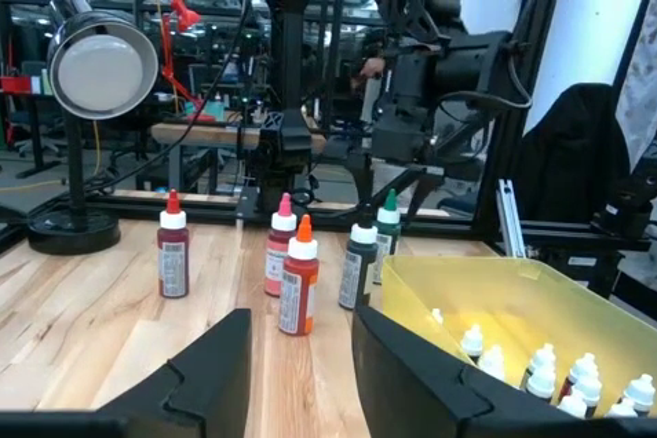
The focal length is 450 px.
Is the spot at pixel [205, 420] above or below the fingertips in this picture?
below
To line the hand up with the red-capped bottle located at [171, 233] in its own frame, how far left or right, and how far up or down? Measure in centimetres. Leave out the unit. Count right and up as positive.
[-11.2, -9.0]
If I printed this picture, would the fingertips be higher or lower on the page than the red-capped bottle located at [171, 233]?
lower
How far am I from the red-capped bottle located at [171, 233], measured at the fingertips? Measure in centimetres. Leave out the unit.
38.9
